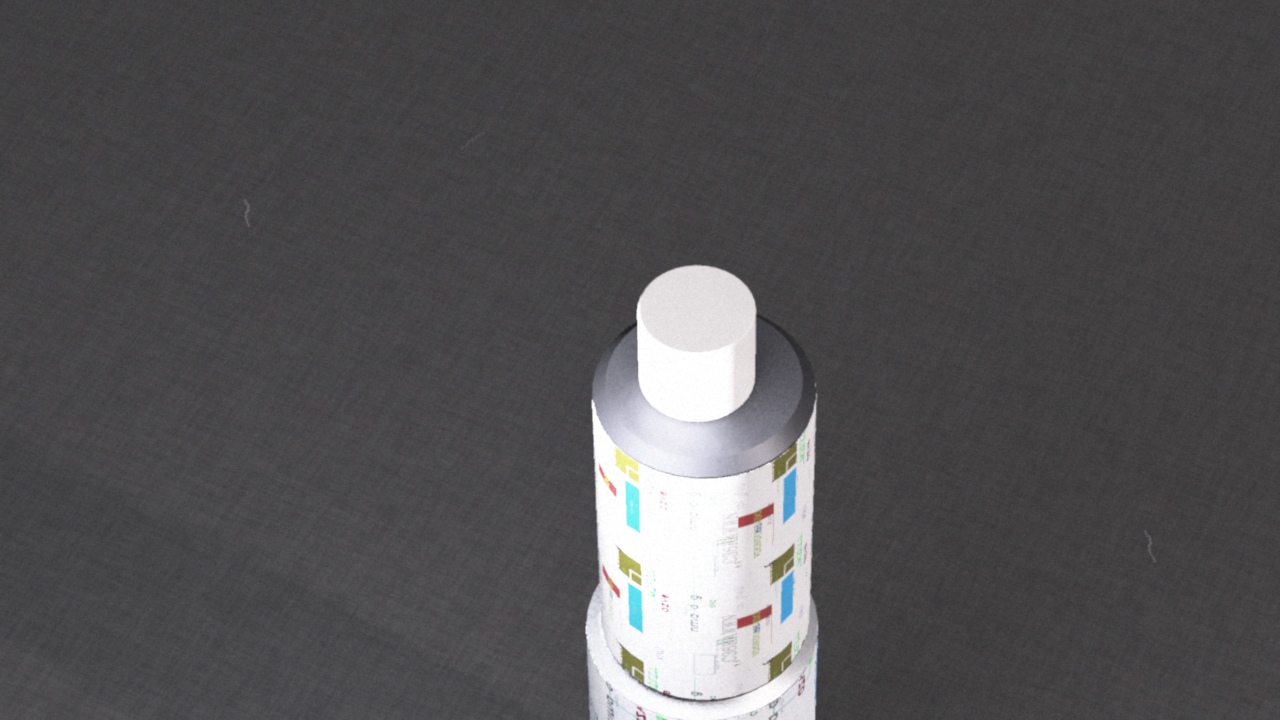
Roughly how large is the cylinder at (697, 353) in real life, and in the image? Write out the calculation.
Real size ≈ 4.5 cm
Opposite edges: (697, 266), (697, 420)
Size in the image = 420 - 266 = 154 px
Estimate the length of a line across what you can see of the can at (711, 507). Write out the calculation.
Real size ≈ 6.5 cm
Opposite edges: (597, 512), (812, 504)
Size in the image = √((812 - 597)² + (512 - 504)²) = 215 px
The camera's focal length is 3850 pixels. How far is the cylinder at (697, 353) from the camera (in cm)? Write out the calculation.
Depth = focal length · real size / size in the image = 3850 · 4.5 / 154 = 112.5 cm
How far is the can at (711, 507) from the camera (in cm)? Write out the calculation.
Depth = focal length · real size / size in the image = 3850 · 6.5 / 215 = 116.4 cm
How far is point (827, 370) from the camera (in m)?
1.523
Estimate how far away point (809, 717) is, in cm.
124.7
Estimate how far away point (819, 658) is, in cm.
143.5
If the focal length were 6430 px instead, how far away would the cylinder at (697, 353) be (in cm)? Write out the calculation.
Depth = focal length · real size / size in the image = 6430 · 4.5 / 154 = 187.9 cm
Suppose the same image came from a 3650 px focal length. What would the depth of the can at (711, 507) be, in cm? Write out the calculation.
Depth = focal length · real size / size in the image = 3650 · 6.5 / 215 = 110.3 cm
